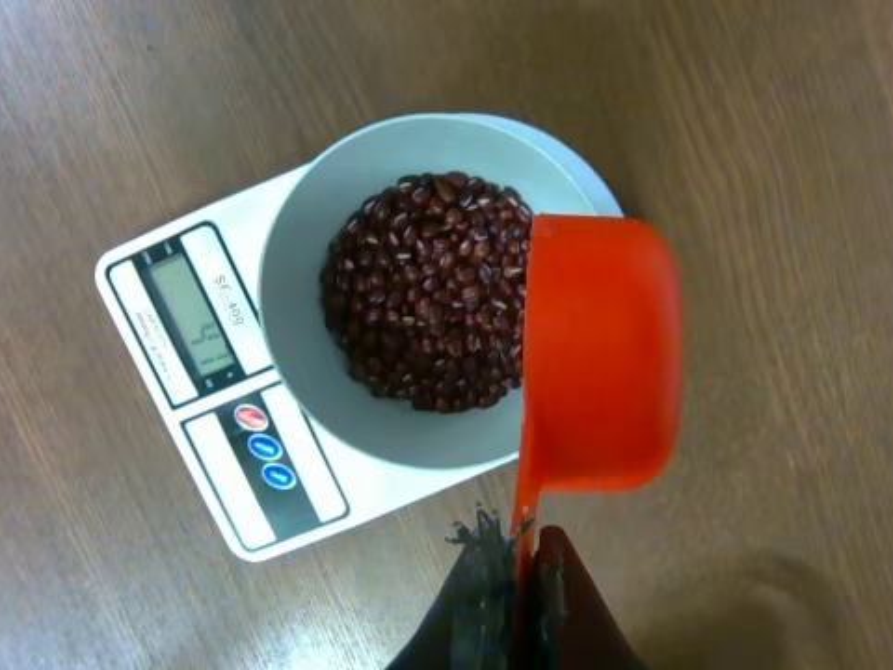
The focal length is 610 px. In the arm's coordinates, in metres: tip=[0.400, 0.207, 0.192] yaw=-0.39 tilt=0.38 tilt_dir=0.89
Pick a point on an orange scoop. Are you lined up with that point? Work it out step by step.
Orange scoop: pixel (601, 360)
Spot straight below the gripper: (487, 392)
Gap right in the image ≈ 0.011 m
Gap up in the image ≈ 0.031 m
Image right, in the arm's axes = (cos(yaw), sin(yaw)) = (cos(-0.39), sin(-0.39)) = (0.925, -0.380)
Image up, in the arm's axes = (-sin(yaw), cos(yaw)) = (0.380, 0.925)
Move = gap right * image right + gap up * image up = 0.011 * (0.925, -0.380) + 0.031 * (0.380, 0.925) = (0.022, 0.024) m
Goal = tip + move = (0.400, 0.207) + (0.022, 0.024) = (0.422, 0.231) m
Distance to move = sqrt(0.022^2 + 0.024^2) = 0.033 m
Lined up (within 0.02 m)? 0.033 >= 0.02, so no
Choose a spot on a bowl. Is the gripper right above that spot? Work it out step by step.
Bowl: pixel (425, 142)
Spot straight below the gripper: (487, 392)
Gap right in the image ≈ -0.024 m
Gap up in the image ≈ 0.094 m
Image right, in the arm's axes = (cos(yaw), sin(yaw)) = (cos(-0.39), sin(-0.39)) = (0.925, -0.380)
Image up, in the arm's axes = (-sin(yaw), cos(yaw)) = (0.380, 0.925)
Move = gap right * image right + gap up * image up = -0.024 * (0.925, -0.380) + 0.094 * (0.380, 0.925) = (0.014, 0.096) m
Goal = tip + move = (0.400, 0.207) + (0.014, 0.096) = (0.414, 0.303) m
Distance to move = sqrt(0.014^2 + 0.096^2) = 0.097 m
Lined up (within 0.02 m)? 0.097 >= 0.02, so no
